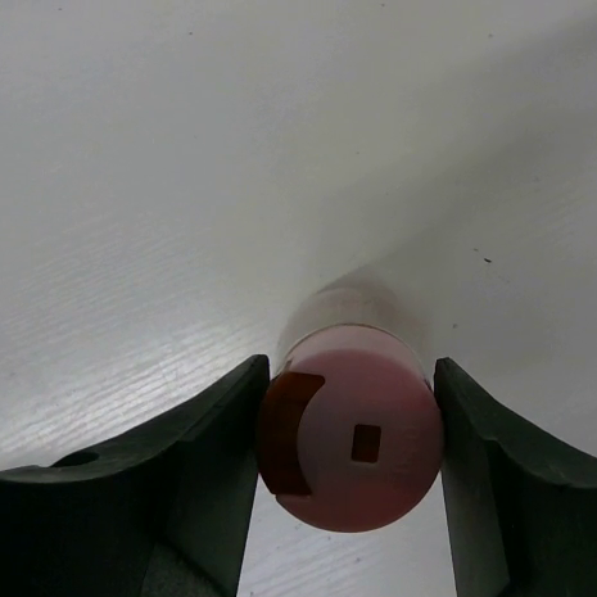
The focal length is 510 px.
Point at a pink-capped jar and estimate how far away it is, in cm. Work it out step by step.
Pixel: (349, 424)
Edge pixels: (262, 406), (437, 406)
Span in the image = 437 - 262 = 175 px
Real span ≈ 4.2 cm
Distance from the camera = focal length · real span / span in the image = 510 · 4.2 / 175 = 12.2 cm
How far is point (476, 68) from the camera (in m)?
0.218
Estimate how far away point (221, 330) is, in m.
0.220
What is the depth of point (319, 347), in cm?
12.2
